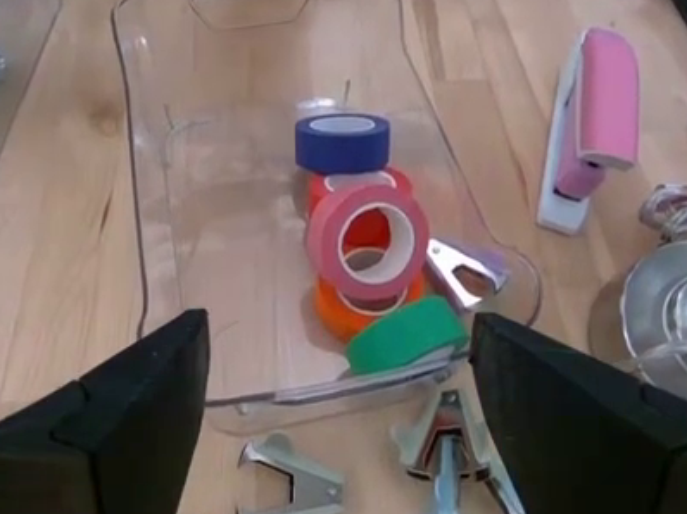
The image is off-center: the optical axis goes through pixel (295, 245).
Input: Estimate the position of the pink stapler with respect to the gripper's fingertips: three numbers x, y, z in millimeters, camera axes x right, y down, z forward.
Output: [174, -98, 228]
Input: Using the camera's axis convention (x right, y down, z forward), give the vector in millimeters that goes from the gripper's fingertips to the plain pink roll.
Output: [37, 2, 185]
